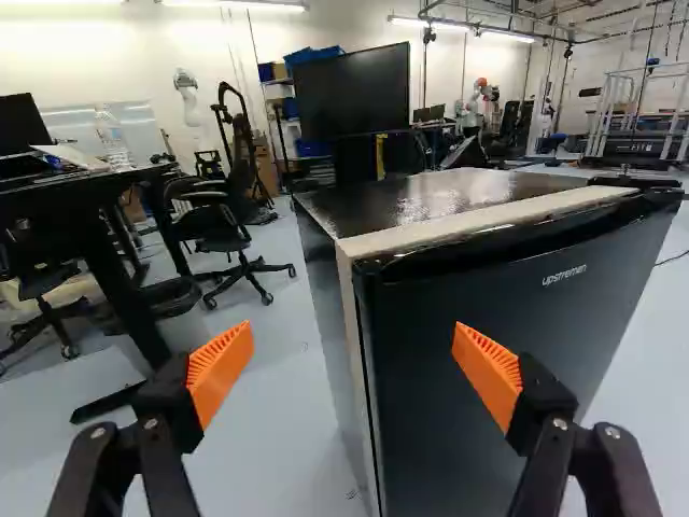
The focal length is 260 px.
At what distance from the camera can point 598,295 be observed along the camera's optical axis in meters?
0.331

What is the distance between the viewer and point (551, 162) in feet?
18.832

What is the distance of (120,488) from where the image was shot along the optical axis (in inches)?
3.73

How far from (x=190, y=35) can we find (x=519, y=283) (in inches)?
202.63

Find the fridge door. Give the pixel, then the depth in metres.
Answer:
(528, 345), 0.316 metres

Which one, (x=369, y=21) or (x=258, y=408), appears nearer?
(x=258, y=408)

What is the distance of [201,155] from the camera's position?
2747 millimetres

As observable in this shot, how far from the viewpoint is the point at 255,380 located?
110.0 centimetres

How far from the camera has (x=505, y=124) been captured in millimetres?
7169

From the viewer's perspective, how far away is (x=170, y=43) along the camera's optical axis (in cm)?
331.4

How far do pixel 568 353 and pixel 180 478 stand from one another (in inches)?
18.37

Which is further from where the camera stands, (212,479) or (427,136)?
(427,136)

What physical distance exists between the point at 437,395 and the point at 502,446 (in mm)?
233

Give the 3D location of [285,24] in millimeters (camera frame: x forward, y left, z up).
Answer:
(4084, 1141, 4020)

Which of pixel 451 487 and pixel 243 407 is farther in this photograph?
pixel 243 407

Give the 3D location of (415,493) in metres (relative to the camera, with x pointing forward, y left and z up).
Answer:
(0.373, -0.087, -0.328)

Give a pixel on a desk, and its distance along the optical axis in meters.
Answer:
[76, 193], 0.560 meters

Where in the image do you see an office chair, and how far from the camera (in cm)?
(220,232), 140.4 cm

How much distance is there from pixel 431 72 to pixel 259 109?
14.430ft

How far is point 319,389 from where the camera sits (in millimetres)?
1037
